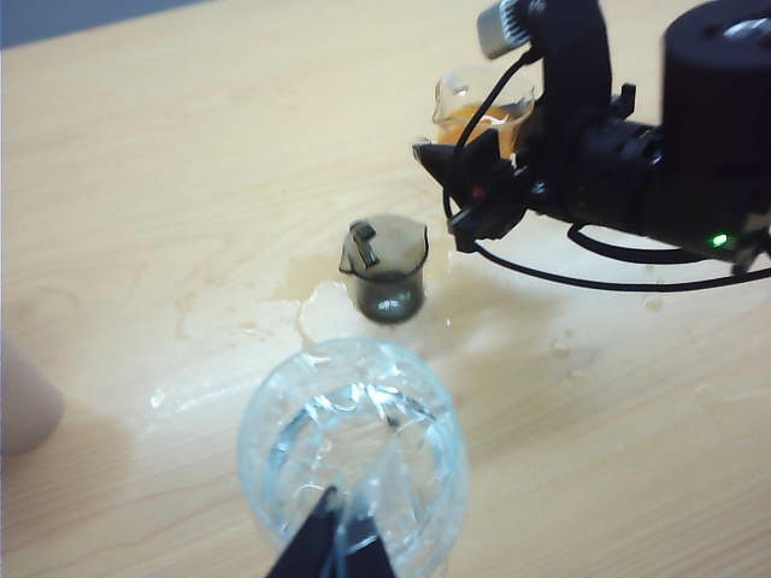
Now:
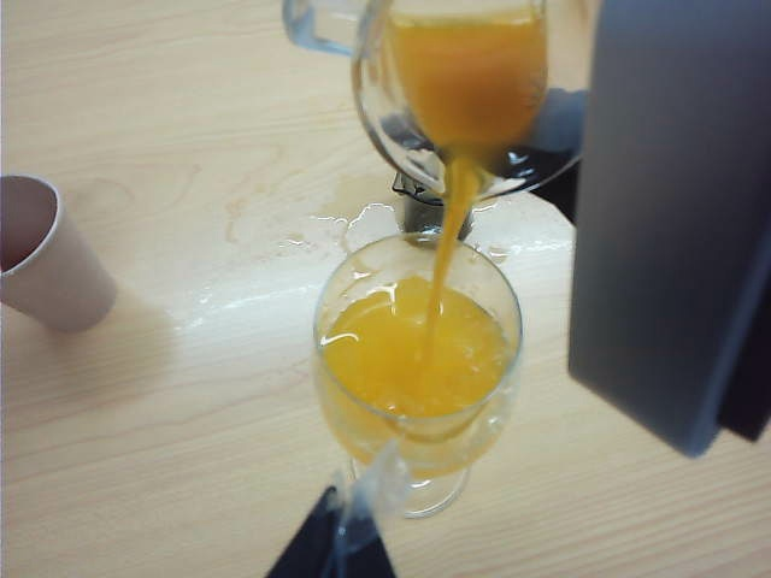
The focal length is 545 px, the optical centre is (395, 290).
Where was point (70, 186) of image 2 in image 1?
[13, 298]
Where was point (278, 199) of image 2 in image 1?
[229, 288]
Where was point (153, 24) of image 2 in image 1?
[94, 125]
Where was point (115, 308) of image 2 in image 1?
[62, 424]
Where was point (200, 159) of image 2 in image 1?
[146, 256]
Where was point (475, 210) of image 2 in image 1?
[428, 279]
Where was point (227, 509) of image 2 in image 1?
out of view
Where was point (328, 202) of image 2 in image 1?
[279, 287]
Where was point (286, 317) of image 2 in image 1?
[242, 413]
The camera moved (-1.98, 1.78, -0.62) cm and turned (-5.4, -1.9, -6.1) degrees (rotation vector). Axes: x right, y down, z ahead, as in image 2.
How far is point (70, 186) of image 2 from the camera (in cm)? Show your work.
Same point in image 1: (13, 298)
Lens distortion: small
Without the rotation = (13, 298) rotated by (5.4, 1.9, 6.1) degrees = (41, 208)
Disparity in x = 41 - 70 = -29 px
Pixels from centre = 41 - 395 = -354 px
Depth = (focal length * move right - pixels from centre * move ahead) / disparity = (545 * (-1.98) - (-354) * (-0.62)) / (-29) = (-1079.1 - 219.48) / (-29) = -1298.58 / (-29) = 44.8 cm
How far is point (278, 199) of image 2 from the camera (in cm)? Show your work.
Same point in image 1: (229, 288)
Lens distortion: small
Without the rotation = (229, 288) rotated by (5.4, 1.9, 6.1) degrees = (251, 220)
Disparity in x = 251 - 278 = -27 px
Pixels from centre = 251 - 395 = -144 px
Depth = (focal length * move right - pixels from centre * move ahead) / disparity = (545 * (-1.98) - (-144) * (-0.62)) / (-27) = (-1079.1 - 89.28) / (-27) = -1168.38 / (-27) = 43.3 cm
